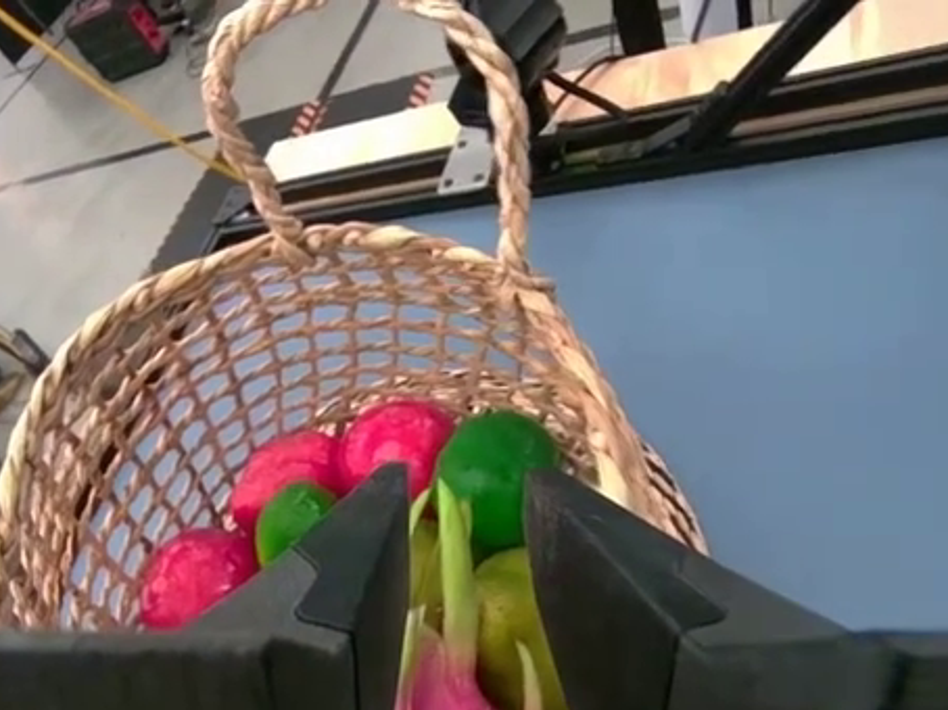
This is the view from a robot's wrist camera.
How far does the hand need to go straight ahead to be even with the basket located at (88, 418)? 20.3 cm
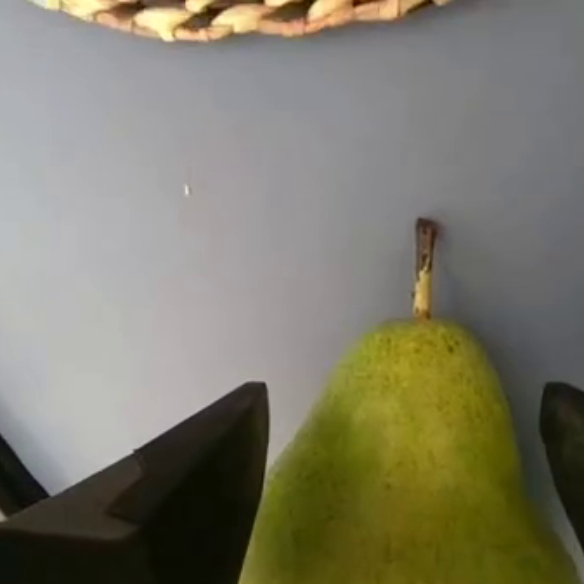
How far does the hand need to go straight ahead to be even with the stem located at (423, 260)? 0.9 cm
